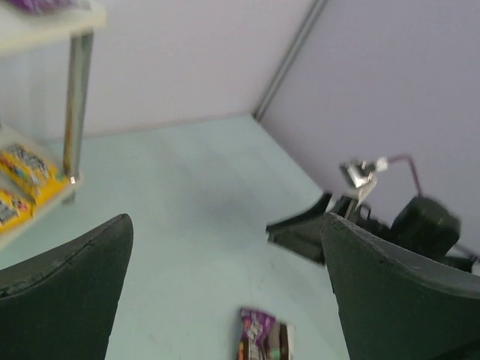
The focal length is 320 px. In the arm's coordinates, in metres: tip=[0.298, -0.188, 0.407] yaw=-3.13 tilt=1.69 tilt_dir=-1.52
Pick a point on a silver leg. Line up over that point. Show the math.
Silver leg: pixel (81, 40)
Going straight down, the gripper lands: below the image
Gap right in the image: about -0.152 m
Gap up in the image: about 0.289 m
Image right, in the arm's axes = (cos(yaw), sin(yaw)) = (cos(-3.13), sin(-3.13)) = (-1.000, -0.012)
Image up, in the arm's axes = (-sin(yaw), cos(yaw)) = (0.012, -1.000)
Move = gap right * image right + gap up * image up = -0.152 * (-1.000, -0.012) + 0.289 * (0.012, -1.000) = (0.155, -0.287) m
Goal = tip + move = (0.298, -0.188) + (0.155, -0.287) = (0.453, -0.475) m
Length of the move = sqrt(0.155^2 + (-0.287)^2) = 0.326 m
Lined up already (within 0.02 m)? 0.326 >= 0.02, so no
